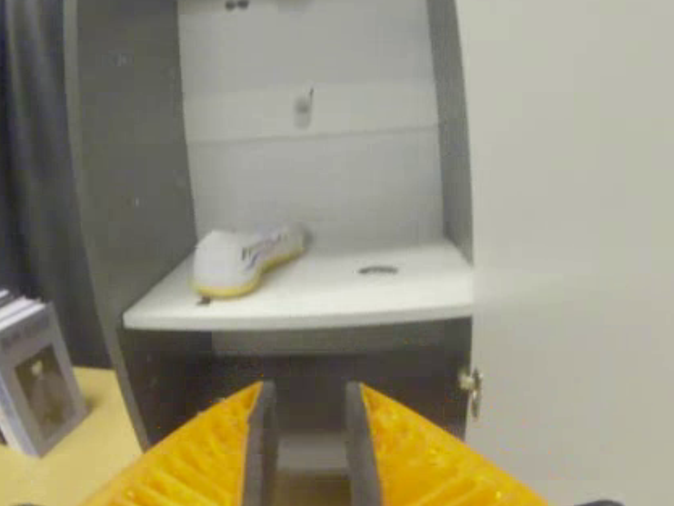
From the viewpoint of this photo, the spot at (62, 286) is 98.8 cm away.
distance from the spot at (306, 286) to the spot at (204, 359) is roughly 27.4 cm
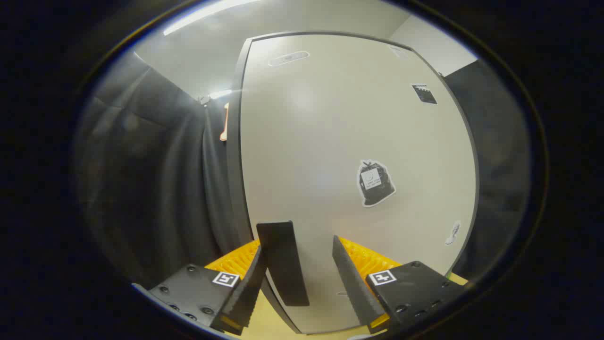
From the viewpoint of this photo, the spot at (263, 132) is 17.6 cm away.
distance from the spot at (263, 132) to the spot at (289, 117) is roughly 3.9 cm
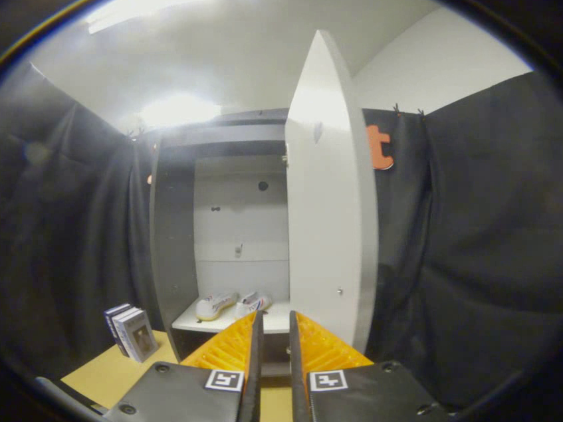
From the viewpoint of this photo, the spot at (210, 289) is 75.9 cm away.
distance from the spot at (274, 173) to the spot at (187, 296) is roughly 60.4 cm
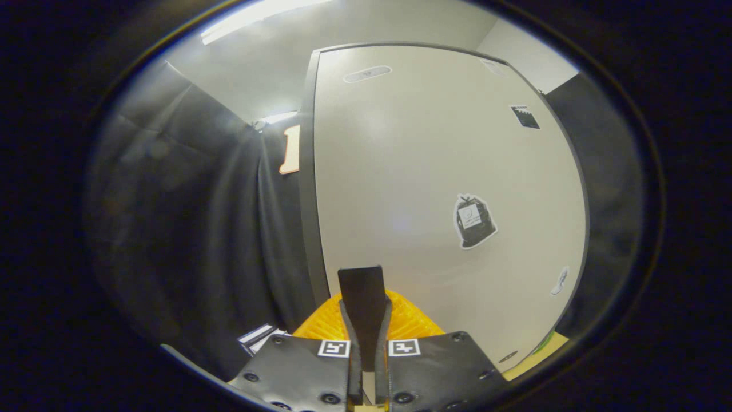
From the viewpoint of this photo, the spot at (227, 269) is 77.5 cm away.
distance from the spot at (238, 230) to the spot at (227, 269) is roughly 27.9 cm
